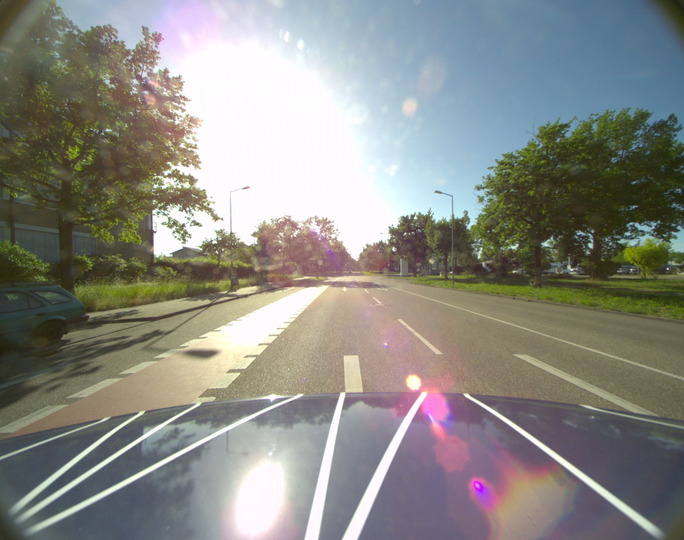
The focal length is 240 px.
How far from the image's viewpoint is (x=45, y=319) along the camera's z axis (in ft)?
17.9

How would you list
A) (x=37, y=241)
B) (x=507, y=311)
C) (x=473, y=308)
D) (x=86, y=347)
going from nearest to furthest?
(x=86, y=347) < (x=507, y=311) < (x=473, y=308) < (x=37, y=241)

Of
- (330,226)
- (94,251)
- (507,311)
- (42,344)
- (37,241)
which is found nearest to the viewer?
(42,344)

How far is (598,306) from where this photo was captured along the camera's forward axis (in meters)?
9.85

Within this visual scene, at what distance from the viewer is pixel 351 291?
18.3 meters

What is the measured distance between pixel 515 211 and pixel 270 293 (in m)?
17.0

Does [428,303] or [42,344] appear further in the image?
[428,303]

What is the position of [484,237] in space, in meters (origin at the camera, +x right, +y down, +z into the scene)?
(9.98, -2.49, 16.93)

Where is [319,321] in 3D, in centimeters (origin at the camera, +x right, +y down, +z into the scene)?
(-80, 162, 805)

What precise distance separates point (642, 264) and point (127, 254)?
2022 inches

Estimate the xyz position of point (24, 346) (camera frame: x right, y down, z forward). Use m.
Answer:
(-6.76, 1.57, 5.10)

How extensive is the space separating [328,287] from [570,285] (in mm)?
20006

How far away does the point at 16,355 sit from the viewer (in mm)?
5270

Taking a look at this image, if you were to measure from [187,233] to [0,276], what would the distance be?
7578 millimetres

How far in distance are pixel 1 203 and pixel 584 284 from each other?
3981 cm

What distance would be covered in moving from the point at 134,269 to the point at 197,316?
51.3 ft

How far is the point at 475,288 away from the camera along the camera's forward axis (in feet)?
59.8

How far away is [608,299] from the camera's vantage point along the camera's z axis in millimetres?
10777

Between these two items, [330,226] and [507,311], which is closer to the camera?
[507,311]

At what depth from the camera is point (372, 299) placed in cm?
1303

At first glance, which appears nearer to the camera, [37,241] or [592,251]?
[592,251]

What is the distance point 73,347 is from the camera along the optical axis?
232 inches

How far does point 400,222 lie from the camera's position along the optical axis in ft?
126
